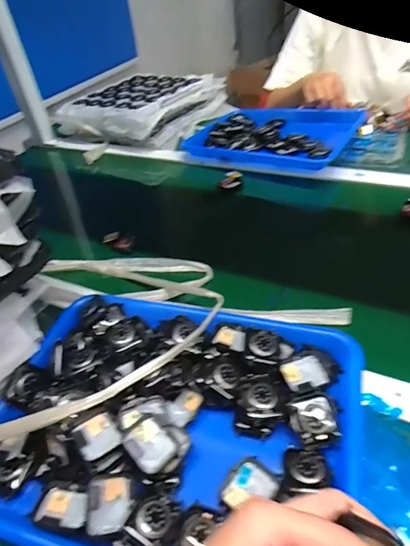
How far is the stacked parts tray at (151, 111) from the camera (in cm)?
99.9
